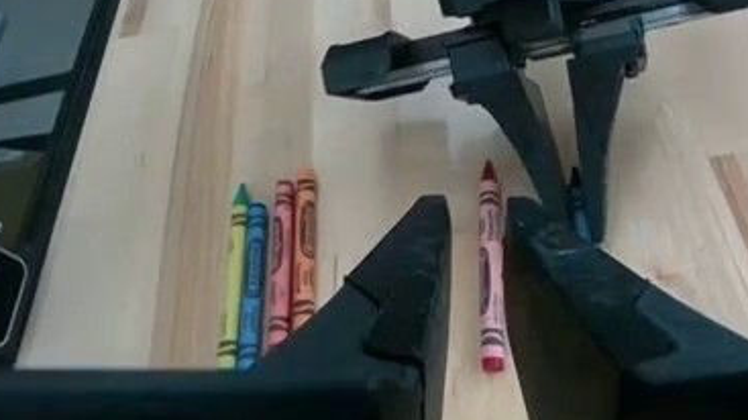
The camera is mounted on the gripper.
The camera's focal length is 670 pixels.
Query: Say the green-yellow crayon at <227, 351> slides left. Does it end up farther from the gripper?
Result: Yes
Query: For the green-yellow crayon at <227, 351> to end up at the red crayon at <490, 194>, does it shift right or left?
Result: Right
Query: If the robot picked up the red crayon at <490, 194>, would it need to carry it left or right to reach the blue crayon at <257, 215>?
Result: Left
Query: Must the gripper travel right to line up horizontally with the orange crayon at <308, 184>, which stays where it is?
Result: No
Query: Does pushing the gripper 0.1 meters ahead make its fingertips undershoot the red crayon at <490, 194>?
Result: Yes
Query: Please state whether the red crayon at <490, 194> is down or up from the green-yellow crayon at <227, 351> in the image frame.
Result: Up
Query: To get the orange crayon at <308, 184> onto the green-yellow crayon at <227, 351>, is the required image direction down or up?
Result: Down
